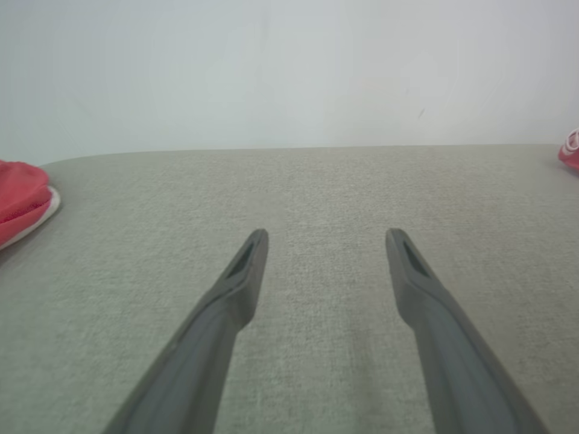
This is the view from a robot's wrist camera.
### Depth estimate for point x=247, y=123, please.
The camera is 53.3 cm from point x=247, y=123.

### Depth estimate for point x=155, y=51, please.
The camera is 48.1 cm from point x=155, y=51.

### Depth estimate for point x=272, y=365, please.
The camera is 14.2 cm from point x=272, y=365.

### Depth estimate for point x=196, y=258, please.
The camera is 20.4 cm from point x=196, y=258.

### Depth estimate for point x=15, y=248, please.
The camera is 23.5 cm from point x=15, y=248.

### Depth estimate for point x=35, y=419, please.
The camera is 13.4 cm from point x=35, y=419.

